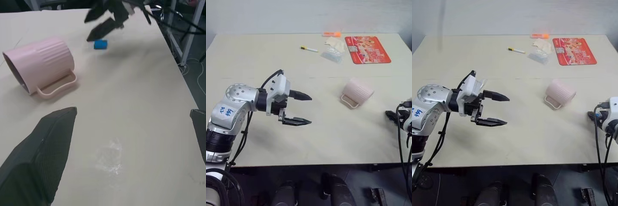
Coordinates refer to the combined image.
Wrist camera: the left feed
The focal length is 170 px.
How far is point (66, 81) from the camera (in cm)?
33.6
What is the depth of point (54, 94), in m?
0.31
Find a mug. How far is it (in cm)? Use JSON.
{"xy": [39, 64], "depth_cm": 28.2}
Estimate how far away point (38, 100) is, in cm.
30.9
